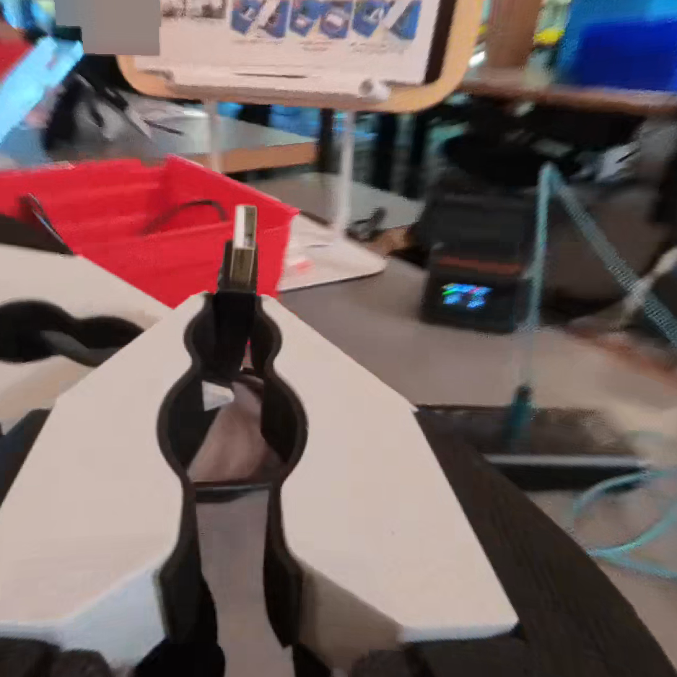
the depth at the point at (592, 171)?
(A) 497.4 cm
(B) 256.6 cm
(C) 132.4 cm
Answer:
(B) 256.6 cm
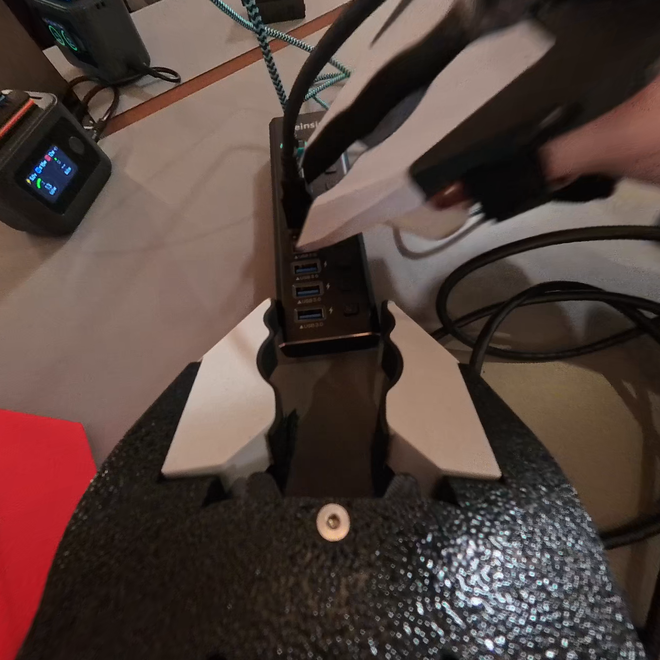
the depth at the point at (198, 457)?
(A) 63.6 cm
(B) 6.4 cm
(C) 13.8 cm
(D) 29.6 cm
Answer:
(B) 6.4 cm
